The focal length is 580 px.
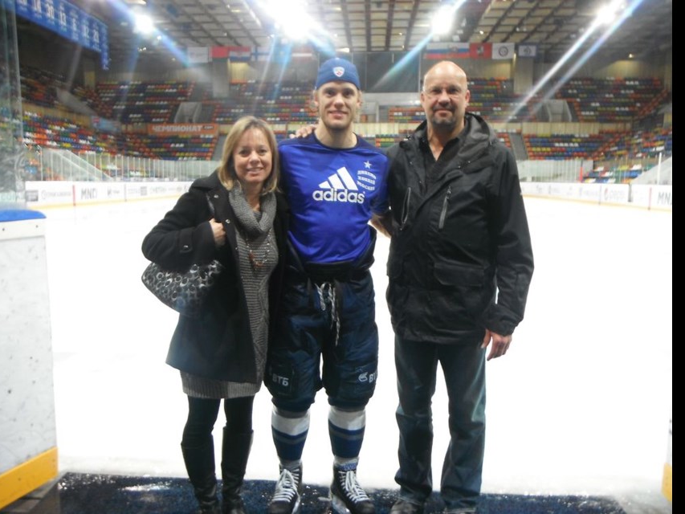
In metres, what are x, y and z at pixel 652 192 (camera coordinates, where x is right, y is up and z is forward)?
(6.21, 1.30, 11.84)

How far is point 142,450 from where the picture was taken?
7.20 ft

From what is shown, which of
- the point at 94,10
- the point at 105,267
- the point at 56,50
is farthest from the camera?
the point at 56,50

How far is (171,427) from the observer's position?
94.0 inches

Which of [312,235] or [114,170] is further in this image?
[114,170]

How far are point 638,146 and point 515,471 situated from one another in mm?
23592

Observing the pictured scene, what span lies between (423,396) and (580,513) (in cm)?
60

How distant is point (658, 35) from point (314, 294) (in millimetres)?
27809

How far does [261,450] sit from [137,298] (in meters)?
2.72

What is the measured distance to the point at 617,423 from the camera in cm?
247

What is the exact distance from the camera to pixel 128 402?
102 inches

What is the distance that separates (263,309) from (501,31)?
25010mm

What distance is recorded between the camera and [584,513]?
182cm

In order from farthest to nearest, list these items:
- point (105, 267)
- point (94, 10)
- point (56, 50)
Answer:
point (56, 50) → point (94, 10) → point (105, 267)

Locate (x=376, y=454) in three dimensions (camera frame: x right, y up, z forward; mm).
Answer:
(128, -751, 2228)

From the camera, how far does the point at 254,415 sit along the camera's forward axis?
8.25 ft

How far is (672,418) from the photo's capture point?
4.87ft

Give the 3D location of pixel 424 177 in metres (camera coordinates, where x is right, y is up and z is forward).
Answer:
(0.24, 0.24, 1.75)

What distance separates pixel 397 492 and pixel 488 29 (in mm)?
24487

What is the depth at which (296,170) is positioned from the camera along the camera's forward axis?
1762mm

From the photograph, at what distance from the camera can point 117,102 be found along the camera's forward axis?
2737 centimetres

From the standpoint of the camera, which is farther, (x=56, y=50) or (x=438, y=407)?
(x=56, y=50)

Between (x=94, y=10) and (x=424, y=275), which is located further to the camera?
(x=94, y=10)
